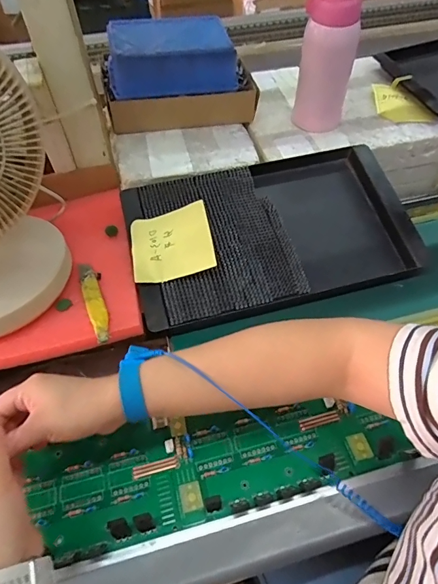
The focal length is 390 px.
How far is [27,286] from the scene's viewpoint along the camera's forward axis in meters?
0.454

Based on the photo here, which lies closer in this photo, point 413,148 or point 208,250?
point 208,250

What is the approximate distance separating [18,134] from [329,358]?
35.9 cm

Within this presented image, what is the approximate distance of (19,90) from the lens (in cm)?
38.0

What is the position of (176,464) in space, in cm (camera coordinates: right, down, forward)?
(-4.3, 17.6, 40.0)

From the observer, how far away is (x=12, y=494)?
0.978 ft

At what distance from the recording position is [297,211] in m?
0.569

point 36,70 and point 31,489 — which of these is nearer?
point 31,489

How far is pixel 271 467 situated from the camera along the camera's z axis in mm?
400

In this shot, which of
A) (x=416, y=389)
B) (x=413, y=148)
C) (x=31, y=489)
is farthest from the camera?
(x=413, y=148)

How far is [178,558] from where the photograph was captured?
34.6 centimetres

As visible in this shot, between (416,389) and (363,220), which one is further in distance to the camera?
(363,220)

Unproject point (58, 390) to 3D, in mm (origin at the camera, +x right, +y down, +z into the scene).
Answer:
(-137, 84, 335)

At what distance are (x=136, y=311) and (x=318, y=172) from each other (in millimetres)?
355

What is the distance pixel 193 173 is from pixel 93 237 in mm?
171

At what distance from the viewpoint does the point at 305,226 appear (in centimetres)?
55.9

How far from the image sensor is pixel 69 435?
12.83 inches

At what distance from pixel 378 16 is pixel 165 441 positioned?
126.1 centimetres

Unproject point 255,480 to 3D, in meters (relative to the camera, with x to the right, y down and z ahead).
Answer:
(0.037, 0.189, 0.394)

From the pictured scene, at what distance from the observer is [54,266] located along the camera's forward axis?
0.475 m

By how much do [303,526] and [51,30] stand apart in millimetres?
582

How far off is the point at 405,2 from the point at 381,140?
79.3cm

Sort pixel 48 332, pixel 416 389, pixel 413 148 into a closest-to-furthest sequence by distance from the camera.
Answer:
1. pixel 416 389
2. pixel 48 332
3. pixel 413 148
